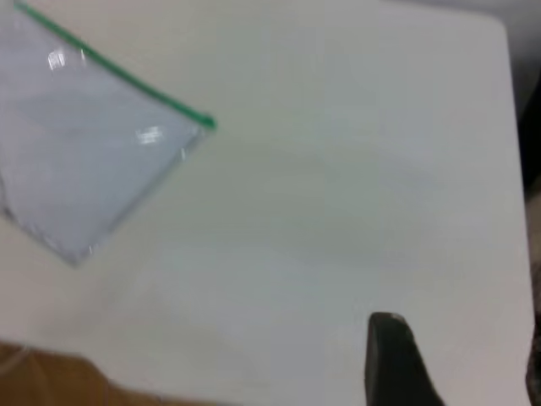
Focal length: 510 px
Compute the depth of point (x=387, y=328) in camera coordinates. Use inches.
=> That's 4.5 inches.
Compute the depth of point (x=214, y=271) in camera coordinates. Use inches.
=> That's 21.2 inches.
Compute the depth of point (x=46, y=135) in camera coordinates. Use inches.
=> That's 23.8 inches.
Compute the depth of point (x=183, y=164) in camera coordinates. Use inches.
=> That's 23.5 inches.
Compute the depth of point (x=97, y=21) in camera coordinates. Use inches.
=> That's 27.4 inches.
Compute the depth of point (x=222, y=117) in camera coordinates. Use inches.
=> That's 24.9 inches.
